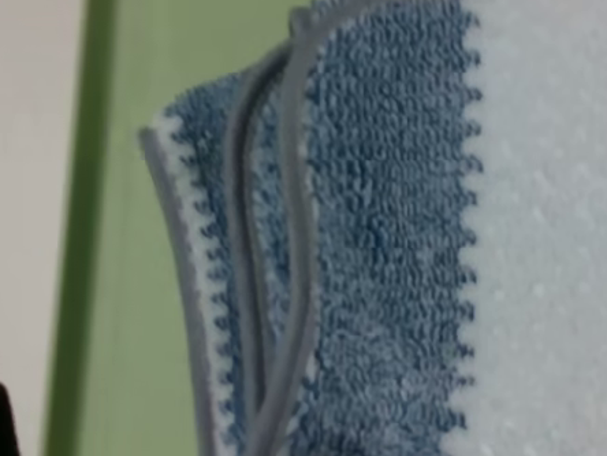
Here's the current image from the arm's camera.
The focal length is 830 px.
Note to self: check how much farther the spot at pixel <189, 141> is from the camera than the spot at pixel <576, 134>. A rough figure will do.
Answer:
0.09 meters
camera to the spot at pixel <218, 151> distance pls
A rough figure will do.
Answer:
0.26 meters
At what distance from the camera does the spot at pixel <450, 123> appear? A rough figure will do.
Answer:
0.19 meters
